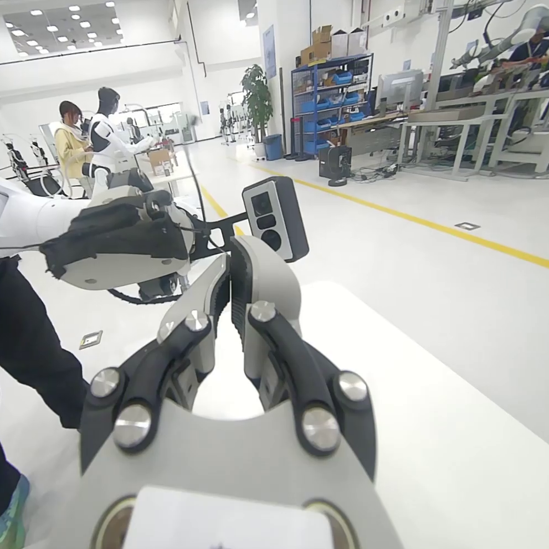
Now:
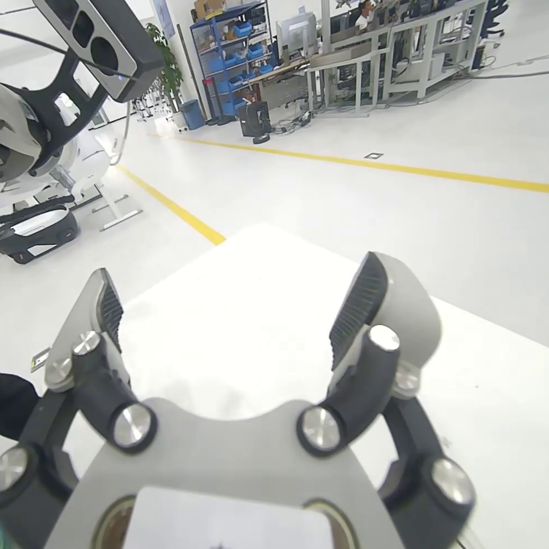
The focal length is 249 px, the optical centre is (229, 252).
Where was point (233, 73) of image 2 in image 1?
[322, 116]
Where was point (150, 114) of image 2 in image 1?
[233, 140]
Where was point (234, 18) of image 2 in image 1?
[336, 67]
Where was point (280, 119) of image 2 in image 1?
[362, 166]
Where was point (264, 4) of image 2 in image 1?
[370, 57]
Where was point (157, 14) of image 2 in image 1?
[264, 56]
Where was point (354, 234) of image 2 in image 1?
[427, 309]
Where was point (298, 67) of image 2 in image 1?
[393, 120]
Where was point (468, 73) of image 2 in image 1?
out of view
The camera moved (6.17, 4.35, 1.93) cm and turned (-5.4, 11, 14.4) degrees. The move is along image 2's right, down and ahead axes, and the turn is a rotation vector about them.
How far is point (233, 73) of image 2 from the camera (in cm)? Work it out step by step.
Match in image 1: (322, 116)
Lens distortion: small
Corrected for the turn = (322, 116) rotated by (5.4, -11, -14.4) degrees = (235, 76)
Shift in y = 76 - 73 = 3 px, too small to triangulate
Depth by eye ≈ 446.5 cm
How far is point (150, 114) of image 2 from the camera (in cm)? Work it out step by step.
Match in image 1: (233, 140)
Lens distortion: small
Corrected for the turn = (233, 140) rotated by (5.4, -11, -14.4) degrees = (151, 116)
Shift in y = 116 - 114 = 2 px, too small to triangulate
Depth by eye ≈ 605.6 cm
